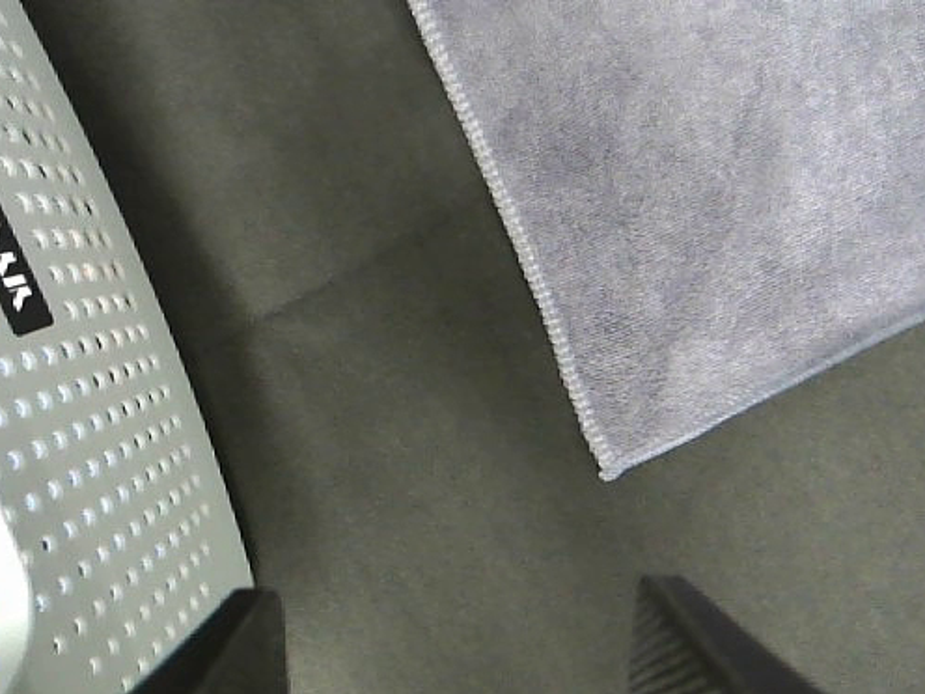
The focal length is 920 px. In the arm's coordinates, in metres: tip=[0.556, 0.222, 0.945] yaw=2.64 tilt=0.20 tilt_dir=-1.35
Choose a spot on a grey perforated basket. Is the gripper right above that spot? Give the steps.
Grey perforated basket: pixel (56, 428)
Where the gripper would land: (517, 368)
Error right in the image ≈ -0.110 m
Error up in the image ≈ 0.000 m
Image right, in the arm's axes = (cos(yaw), sin(yaw)) = (cos(2.64), sin(2.64)) = (-0.877, 0.481)
Image up, in the arm's axes = (-sin(yaw), cos(yaw)) = (-0.481, -0.877)
Move = error right * image right + error up * image up = -0.110 * (-0.877, 0.481) + 0.000 * (-0.481, -0.877) = (0.096, -0.053) m
Target = tip + move = (0.556, 0.222) + (0.096, -0.053) = (0.652, 0.169) m
Distance to move = sqrt(0.096^2 + (-0.053)^2) = 0.110 m
Lined up (within 0.02 m)? 0.110 >= 0.02, so no
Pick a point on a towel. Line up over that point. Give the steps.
Towel: pixel (745, 187)
Where the gripper would land: (517, 368)
Error right in the image ≈ 0.073 m
Error up in the image ≈ 0.064 m
Image right, in the arm's axes = (cos(yaw), sin(yaw)) = (cos(2.64), sin(2.64)) = (-0.877, 0.481)
Image up, in the arm's axes = (-sin(yaw), cos(yaw)) = (-0.481, -0.877)
Move = error right * image right + error up * image up = 0.073 * (-0.877, 0.481) + 0.064 * (-0.481, -0.877) = (-0.095, -0.021) m
Target = tip + move = (0.556, 0.222) + (-0.095, -0.021) = (0.461, 0.201) m
Distance to move = sqrt((-0.095)^2 + (-0.021)^2) = 0.097 m
Lined up before moving (within 0.02 m)? 0.097 >= 0.02, so no
